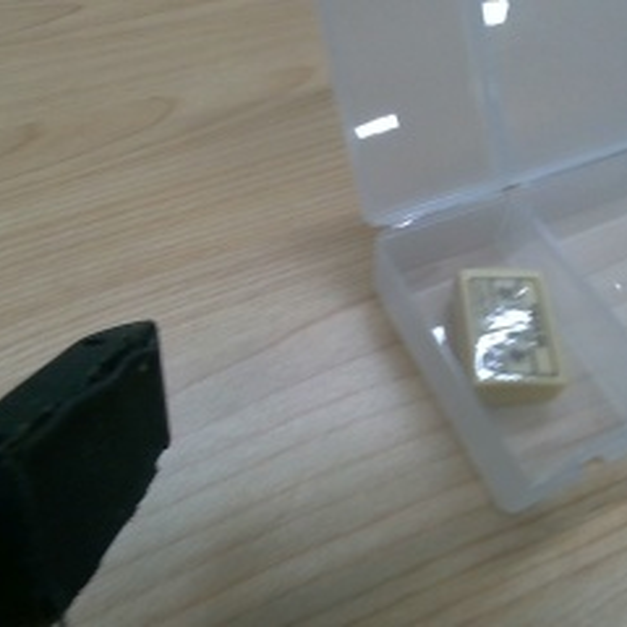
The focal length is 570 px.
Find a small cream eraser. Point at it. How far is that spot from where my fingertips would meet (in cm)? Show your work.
Where the fingertips would meet: pixel (411, 351), depth ~ 11.4 cm
Small cream eraser: pixel (502, 333), depth ~ 14.2 cm
Forward = object depth - fingertip depth = 14.2 - 11.4 = 2.8 cm
Right of the fingertips ~ 2.5 cm
Down from the fingertips ~ -0.3 cm
Total distance = sqrt(forward**2 + right**2 + down**2) = sqrt(2.8**2 + 2.5**2 + (-0.3)**2) = 3.8 cm
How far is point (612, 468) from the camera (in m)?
0.135
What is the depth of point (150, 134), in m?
0.181
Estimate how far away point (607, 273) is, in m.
0.166
